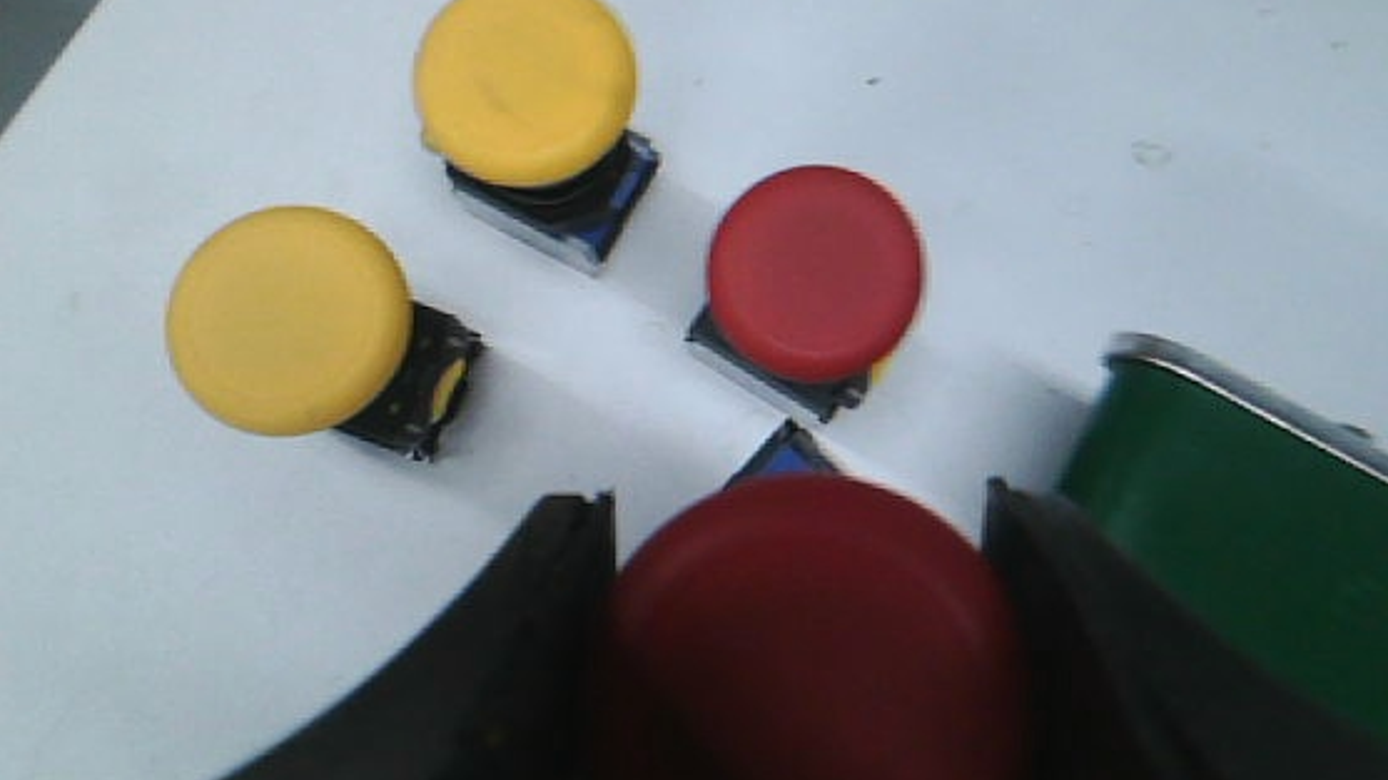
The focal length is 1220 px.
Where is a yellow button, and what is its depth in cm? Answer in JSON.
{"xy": [290, 312], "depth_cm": 20.2}
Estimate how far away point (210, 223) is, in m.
0.28
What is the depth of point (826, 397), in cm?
24.6
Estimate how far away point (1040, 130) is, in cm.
30.2
